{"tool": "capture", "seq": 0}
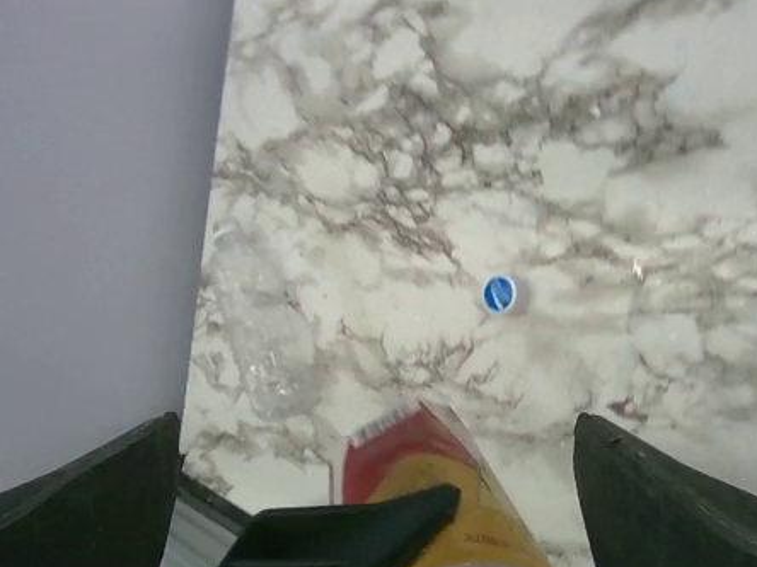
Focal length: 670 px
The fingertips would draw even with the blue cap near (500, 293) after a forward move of 10.0 inches.
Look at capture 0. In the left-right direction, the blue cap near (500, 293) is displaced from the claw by 3.1 inches to the right.
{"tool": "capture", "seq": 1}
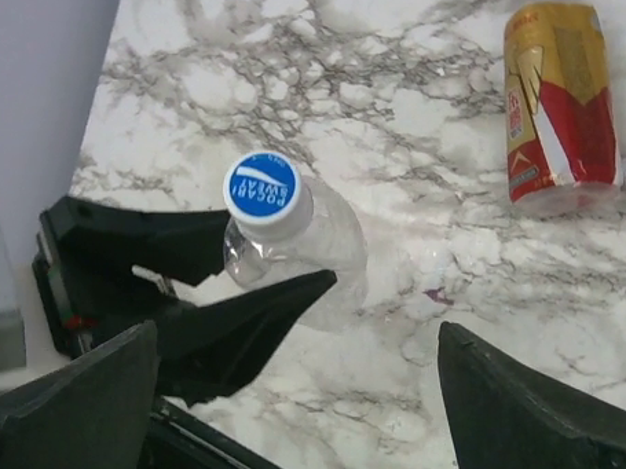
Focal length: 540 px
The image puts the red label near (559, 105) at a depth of 14.2 inches.
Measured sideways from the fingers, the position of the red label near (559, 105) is 6.7 inches to the right.
